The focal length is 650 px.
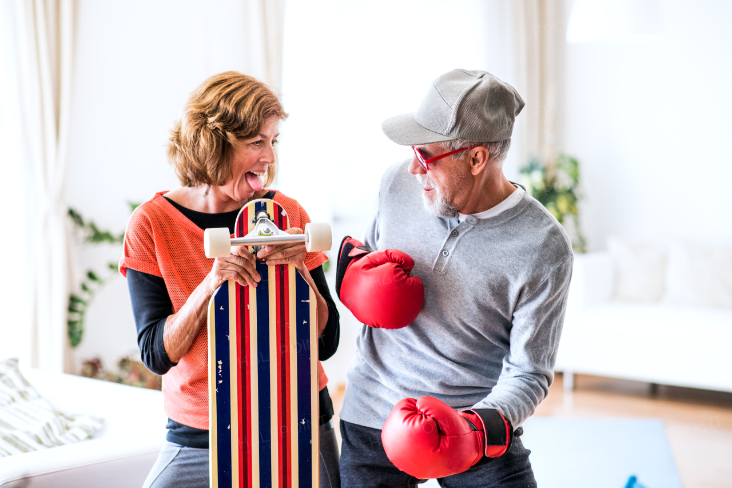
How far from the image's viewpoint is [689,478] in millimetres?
2762

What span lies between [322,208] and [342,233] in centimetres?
34

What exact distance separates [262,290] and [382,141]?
283 centimetres

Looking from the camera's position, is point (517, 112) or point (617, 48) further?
point (617, 48)

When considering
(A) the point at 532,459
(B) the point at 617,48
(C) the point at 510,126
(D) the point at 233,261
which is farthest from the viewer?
(B) the point at 617,48

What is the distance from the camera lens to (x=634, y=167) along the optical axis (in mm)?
4844

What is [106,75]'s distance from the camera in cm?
316

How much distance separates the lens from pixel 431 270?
1.47m

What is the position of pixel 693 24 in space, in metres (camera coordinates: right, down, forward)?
(2.28, -1.53, 4.50)

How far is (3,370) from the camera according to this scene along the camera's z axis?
2.12 meters

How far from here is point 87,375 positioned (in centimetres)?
321

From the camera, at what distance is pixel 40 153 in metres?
2.87

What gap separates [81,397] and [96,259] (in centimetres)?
123

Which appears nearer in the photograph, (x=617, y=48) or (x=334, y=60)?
(x=334, y=60)

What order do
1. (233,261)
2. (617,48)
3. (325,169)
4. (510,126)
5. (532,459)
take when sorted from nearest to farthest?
1. (233,261)
2. (510,126)
3. (532,459)
4. (325,169)
5. (617,48)

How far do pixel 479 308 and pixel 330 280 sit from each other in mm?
2370

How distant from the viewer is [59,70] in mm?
2932

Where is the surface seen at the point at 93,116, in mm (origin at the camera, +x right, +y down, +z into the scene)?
(-1329, -622, 3154)

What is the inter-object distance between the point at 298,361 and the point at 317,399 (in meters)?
0.09

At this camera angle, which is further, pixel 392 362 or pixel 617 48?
pixel 617 48

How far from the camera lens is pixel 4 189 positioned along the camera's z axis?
2.85m

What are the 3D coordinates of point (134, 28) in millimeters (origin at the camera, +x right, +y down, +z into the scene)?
(-1155, -1071, 3223)

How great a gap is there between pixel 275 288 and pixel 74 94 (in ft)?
7.57
